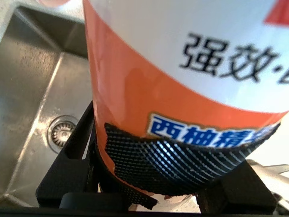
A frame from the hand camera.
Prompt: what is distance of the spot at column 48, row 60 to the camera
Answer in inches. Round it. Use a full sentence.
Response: The spot at column 48, row 60 sits 22 in from the camera.

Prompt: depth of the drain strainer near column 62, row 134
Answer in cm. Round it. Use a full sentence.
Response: Seen from the camera, the drain strainer near column 62, row 134 lies at a depth of 57 cm.

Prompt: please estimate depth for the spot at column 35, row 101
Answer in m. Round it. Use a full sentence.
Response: Relative to the camera, the spot at column 35, row 101 sits at a depth of 0.56 m.

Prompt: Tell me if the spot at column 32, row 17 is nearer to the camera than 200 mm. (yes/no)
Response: No

